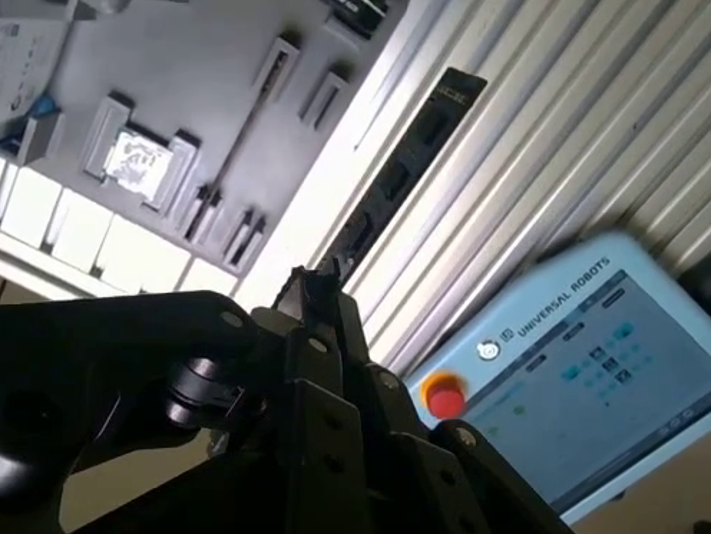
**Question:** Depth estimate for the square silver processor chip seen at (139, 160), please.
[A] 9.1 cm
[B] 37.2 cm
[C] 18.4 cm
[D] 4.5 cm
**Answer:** [B] 37.2 cm

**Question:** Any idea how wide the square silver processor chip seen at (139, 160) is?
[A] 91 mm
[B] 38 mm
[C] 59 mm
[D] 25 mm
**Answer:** [B] 38 mm

